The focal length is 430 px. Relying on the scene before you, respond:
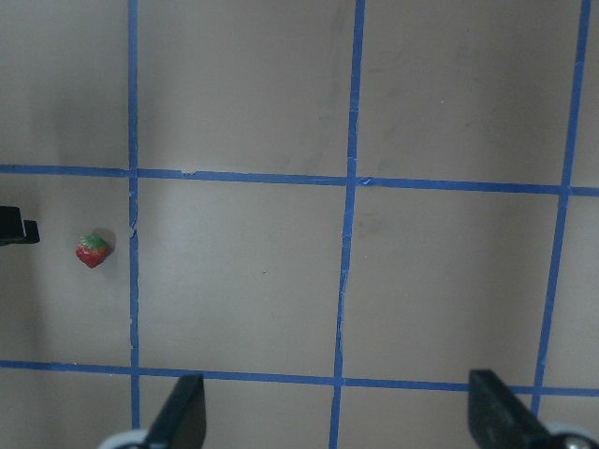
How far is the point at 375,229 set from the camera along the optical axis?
1.612 ft

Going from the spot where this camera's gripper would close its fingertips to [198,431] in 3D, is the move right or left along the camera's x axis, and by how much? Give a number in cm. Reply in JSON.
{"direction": "left", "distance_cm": 4.5}

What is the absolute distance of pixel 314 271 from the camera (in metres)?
0.500

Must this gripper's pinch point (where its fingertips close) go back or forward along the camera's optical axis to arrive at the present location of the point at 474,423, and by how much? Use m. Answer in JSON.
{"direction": "back", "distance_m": 0.019}

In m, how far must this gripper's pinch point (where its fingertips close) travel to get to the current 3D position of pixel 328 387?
0.385

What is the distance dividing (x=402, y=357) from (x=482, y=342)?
9.4 centimetres

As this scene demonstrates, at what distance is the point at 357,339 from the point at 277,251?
14.1cm

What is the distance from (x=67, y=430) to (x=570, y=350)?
61.4cm

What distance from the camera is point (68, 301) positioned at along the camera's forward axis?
1.673 feet

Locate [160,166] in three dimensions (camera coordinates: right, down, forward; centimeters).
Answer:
(-15.7, -6.7, 48.6)

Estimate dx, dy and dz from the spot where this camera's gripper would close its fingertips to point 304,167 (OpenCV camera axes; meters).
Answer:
(-0.008, -0.122, 0.322)

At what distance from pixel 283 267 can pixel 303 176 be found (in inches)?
4.19

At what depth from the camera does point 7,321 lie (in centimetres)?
51.5

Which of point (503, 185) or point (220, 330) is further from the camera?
point (220, 330)

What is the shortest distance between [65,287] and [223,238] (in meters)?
0.196

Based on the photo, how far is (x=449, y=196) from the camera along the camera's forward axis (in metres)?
0.484

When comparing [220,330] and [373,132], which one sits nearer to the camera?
[373,132]

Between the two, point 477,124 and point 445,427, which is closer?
point 477,124

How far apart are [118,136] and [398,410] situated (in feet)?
1.494

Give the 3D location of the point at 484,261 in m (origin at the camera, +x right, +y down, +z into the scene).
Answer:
(0.209, 0.040, 0.494)

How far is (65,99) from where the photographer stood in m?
0.477

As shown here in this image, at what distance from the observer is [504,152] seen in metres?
0.476

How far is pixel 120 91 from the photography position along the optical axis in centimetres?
47.5

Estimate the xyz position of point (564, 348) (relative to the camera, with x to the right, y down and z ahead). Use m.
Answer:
(0.309, 0.144, 0.507)

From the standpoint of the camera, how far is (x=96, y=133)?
48.1cm
